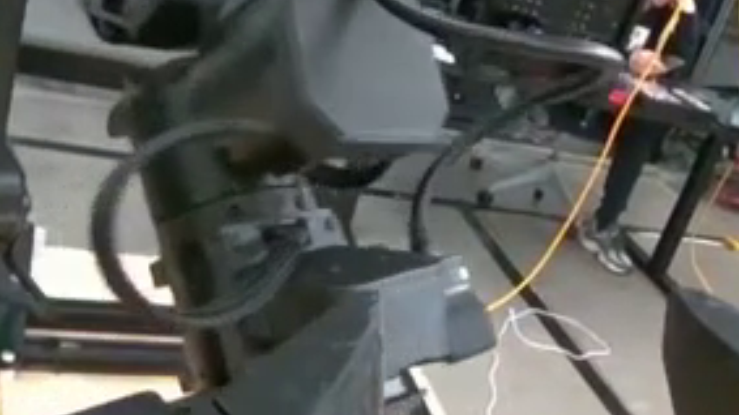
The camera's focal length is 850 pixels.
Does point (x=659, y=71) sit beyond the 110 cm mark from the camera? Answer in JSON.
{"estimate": true}

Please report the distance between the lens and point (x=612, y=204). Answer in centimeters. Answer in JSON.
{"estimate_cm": 320.4}

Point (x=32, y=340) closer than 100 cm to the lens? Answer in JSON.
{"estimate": true}

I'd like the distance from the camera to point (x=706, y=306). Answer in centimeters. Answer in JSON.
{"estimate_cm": 9.3}

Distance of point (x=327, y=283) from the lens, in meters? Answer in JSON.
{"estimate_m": 0.318}

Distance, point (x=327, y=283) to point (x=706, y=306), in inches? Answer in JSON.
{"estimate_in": 9.1}

